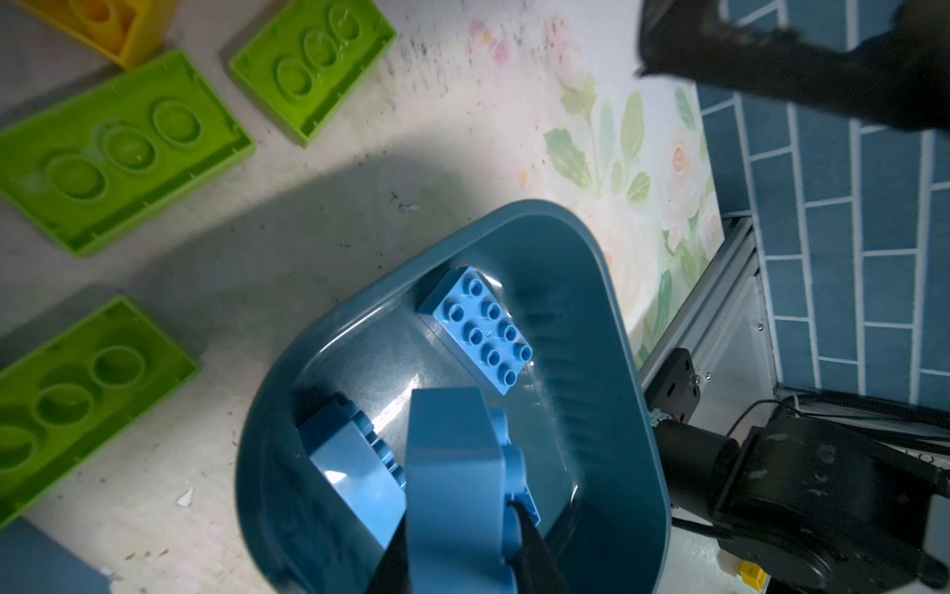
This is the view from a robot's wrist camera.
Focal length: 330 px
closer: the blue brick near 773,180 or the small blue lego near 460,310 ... The small blue lego
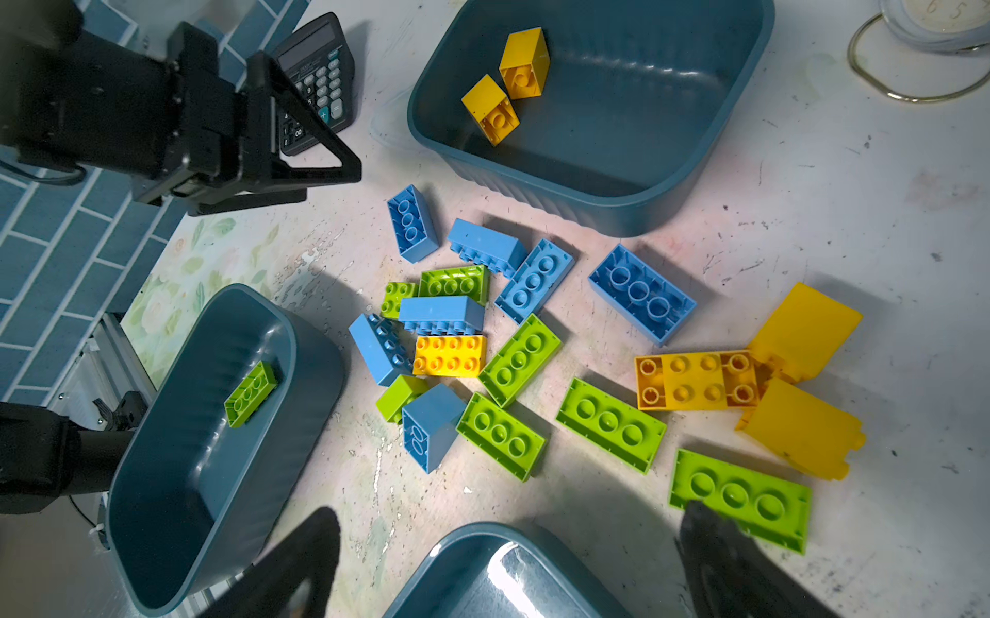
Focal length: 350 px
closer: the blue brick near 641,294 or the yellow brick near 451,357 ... The blue brick
